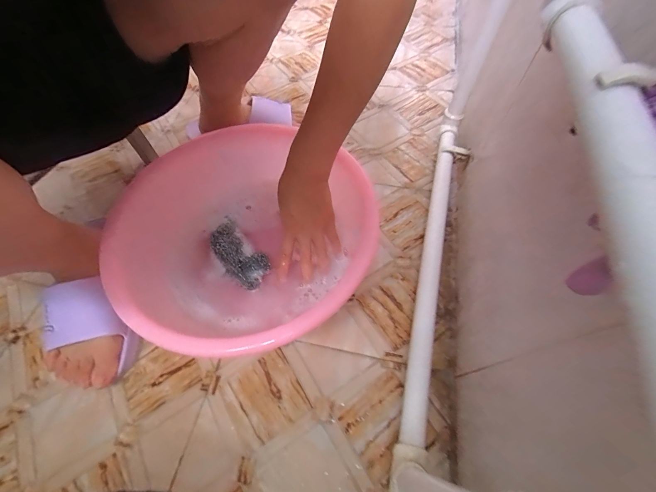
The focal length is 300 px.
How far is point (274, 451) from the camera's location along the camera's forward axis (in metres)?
0.343

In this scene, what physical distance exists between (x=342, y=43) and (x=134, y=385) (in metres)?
0.469

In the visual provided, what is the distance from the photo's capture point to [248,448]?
0.345 meters

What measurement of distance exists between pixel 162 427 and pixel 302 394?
0.559 ft

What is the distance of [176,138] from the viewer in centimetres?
63.9

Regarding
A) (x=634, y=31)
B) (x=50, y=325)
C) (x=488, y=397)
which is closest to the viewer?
(x=634, y=31)

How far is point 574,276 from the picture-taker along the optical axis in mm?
175

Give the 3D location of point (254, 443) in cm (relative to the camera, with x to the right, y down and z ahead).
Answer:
(-8.6, 23.1, 34.7)

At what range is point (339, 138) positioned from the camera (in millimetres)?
344

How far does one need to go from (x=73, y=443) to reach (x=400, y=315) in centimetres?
43.1

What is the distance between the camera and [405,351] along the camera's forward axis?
1.285ft

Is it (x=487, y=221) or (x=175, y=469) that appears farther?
(x=487, y=221)

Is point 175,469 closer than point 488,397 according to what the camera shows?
No

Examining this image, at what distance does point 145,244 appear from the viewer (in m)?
0.445

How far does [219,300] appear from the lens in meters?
0.413

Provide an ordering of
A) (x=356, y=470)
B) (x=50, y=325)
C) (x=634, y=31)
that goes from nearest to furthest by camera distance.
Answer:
(x=634, y=31) < (x=356, y=470) < (x=50, y=325)

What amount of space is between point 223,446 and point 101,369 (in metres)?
0.182

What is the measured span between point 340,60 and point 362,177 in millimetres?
144

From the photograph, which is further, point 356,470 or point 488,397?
point 356,470

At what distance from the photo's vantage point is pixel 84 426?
14.19 inches

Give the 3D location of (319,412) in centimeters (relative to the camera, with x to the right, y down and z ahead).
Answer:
(-1.0, 20.2, 36.1)

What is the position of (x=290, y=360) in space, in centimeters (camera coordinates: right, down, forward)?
(-5.0, 15.1, 39.3)

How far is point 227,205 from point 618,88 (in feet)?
1.510
